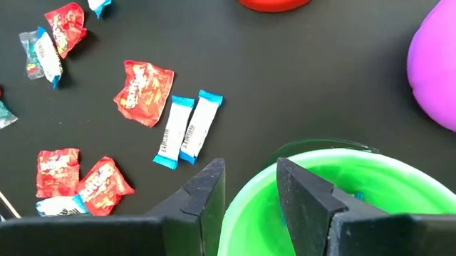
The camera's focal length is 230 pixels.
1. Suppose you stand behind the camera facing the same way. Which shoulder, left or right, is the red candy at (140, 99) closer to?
Left.
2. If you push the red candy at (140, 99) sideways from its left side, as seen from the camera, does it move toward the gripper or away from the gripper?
Toward the gripper.
